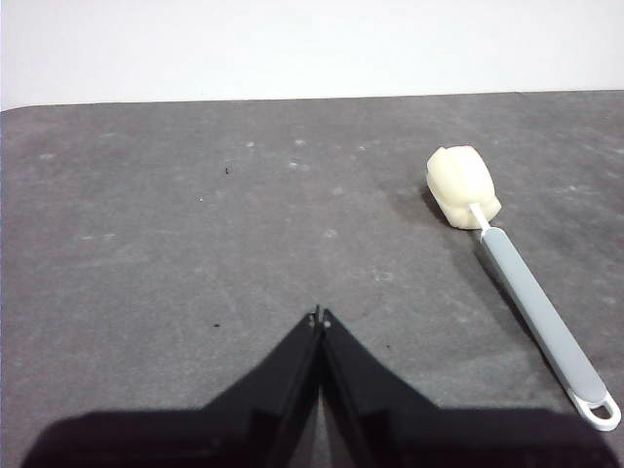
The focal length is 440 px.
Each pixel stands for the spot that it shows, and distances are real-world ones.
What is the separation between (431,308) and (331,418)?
0.22 meters

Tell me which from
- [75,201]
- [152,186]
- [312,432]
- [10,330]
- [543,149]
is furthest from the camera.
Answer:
[543,149]

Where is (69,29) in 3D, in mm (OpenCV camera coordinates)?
(-355, -292, 631)

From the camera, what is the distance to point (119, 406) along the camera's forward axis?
24.2 cm

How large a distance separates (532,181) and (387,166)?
0.524 feet

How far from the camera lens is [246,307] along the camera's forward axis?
31.0 centimetres

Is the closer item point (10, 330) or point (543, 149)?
point (10, 330)

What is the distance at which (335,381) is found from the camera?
0.305 ft

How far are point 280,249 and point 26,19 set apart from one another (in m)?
0.54

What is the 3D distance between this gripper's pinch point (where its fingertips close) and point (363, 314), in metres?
0.18

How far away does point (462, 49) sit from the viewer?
74.1 centimetres

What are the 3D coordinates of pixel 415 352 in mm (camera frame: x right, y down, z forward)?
(60, 74, 278)

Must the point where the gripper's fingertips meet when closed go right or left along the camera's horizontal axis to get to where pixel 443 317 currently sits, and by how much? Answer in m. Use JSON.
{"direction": "right", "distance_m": 0.085}

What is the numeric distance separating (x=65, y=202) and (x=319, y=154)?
279 millimetres

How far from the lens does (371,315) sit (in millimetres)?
306

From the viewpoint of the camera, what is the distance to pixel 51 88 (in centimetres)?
67.0

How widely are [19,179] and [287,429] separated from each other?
19.98 inches

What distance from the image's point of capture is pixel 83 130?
0.60 metres

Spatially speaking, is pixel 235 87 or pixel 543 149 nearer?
pixel 543 149

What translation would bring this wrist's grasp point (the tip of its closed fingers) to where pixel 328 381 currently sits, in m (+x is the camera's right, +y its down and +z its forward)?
(0.002, 0.008, -0.028)

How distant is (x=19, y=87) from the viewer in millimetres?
660

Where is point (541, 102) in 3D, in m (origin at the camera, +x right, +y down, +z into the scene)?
(0.370, -0.220, 0.742)

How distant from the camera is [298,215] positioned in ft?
1.37

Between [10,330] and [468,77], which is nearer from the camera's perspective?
[10,330]

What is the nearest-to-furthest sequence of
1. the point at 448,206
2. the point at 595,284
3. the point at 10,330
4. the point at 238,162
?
the point at 10,330
the point at 595,284
the point at 448,206
the point at 238,162

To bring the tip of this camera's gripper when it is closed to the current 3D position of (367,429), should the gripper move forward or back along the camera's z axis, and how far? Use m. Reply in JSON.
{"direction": "back", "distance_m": 0.064}

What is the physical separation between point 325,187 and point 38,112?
478mm
